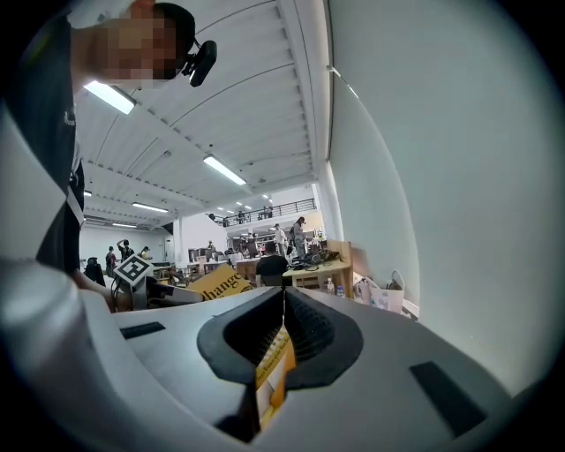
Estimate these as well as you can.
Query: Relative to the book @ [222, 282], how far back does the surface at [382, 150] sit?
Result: 41 cm
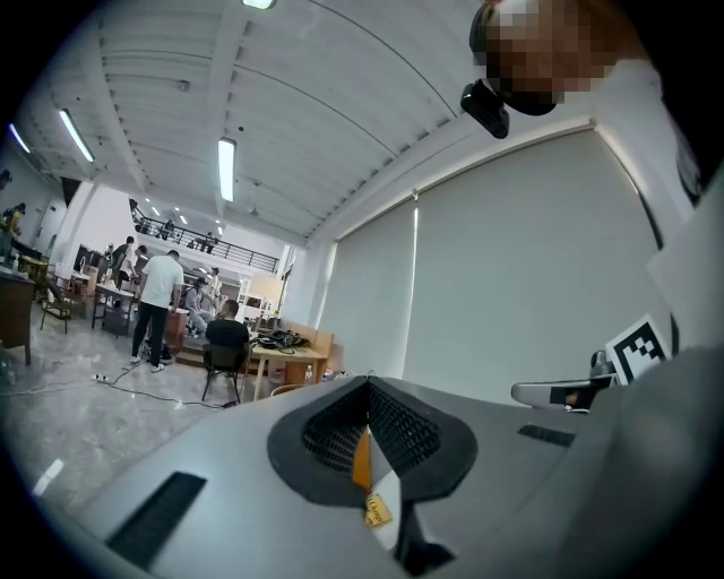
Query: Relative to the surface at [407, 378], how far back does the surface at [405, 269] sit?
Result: 31 cm
